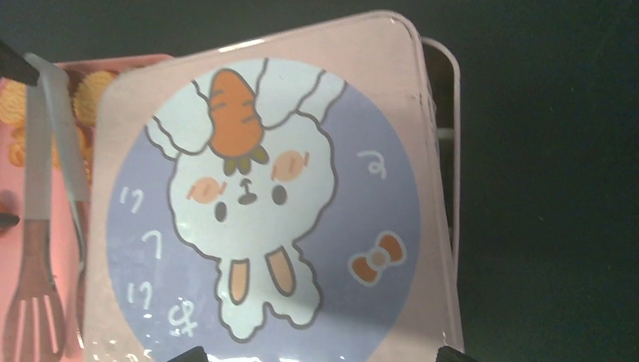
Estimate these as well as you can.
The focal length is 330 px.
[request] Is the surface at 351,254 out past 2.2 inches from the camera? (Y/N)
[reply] Y
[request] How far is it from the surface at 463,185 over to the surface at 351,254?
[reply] 3.7 inches
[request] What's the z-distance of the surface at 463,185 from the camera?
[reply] 7.5 inches
